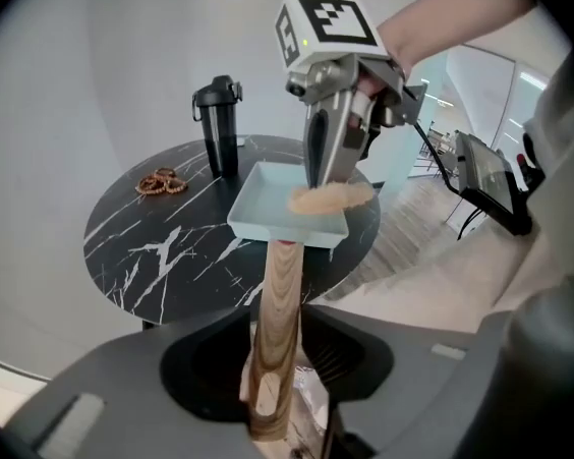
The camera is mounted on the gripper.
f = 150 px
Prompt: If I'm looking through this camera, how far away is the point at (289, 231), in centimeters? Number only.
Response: 18.3

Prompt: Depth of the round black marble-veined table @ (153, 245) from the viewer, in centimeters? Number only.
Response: 18.7

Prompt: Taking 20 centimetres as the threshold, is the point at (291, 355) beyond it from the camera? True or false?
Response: false

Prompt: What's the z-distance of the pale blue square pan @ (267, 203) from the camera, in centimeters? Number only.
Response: 27.7

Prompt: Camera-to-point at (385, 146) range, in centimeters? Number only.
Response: 120.5

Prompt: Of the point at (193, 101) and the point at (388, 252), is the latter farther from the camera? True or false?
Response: true

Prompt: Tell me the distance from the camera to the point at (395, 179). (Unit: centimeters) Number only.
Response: 152.3

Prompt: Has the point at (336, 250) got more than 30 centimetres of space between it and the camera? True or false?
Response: false

